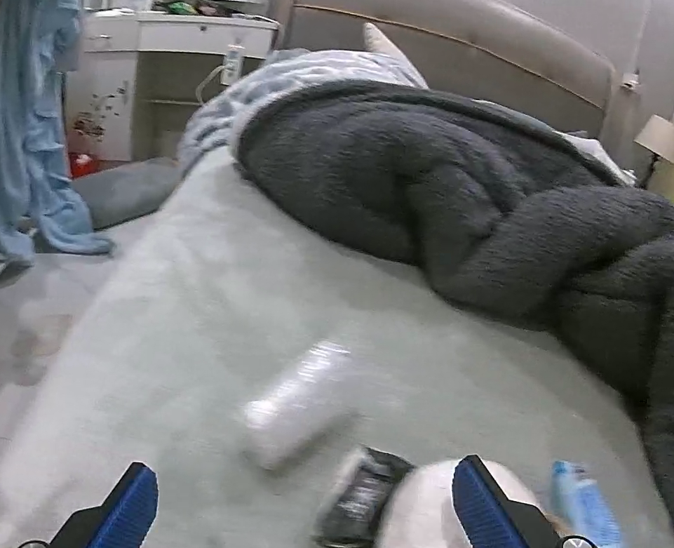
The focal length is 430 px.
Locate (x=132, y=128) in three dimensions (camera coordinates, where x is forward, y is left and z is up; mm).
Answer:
(1457, 757, 587)

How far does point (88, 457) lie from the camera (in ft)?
0.54

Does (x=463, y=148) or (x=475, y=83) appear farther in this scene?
(x=475, y=83)

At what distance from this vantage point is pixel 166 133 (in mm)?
1704

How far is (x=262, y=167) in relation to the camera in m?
0.46

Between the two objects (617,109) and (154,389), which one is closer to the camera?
(154,389)

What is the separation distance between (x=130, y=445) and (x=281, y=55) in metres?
1.40

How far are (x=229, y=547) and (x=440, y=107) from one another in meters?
0.45

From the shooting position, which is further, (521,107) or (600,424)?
(521,107)

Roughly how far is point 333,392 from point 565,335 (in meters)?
0.27

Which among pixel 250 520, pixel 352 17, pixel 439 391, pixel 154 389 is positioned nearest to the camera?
pixel 250 520

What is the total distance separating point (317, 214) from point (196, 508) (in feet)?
0.96

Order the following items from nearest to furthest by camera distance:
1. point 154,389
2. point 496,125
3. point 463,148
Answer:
point 154,389 → point 463,148 → point 496,125

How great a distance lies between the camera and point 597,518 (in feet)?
0.43

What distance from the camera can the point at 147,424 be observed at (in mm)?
190

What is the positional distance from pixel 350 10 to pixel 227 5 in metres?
0.48

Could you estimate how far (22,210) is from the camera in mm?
897

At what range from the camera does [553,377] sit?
31.0 centimetres

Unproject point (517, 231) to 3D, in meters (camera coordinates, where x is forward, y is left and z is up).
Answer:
(0.343, -0.153, 0.040)

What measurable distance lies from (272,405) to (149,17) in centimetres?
157.3

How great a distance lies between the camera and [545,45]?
1547 mm

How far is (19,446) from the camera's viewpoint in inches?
6.58

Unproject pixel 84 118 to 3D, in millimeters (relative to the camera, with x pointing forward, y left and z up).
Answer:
(1370, 933, 637)
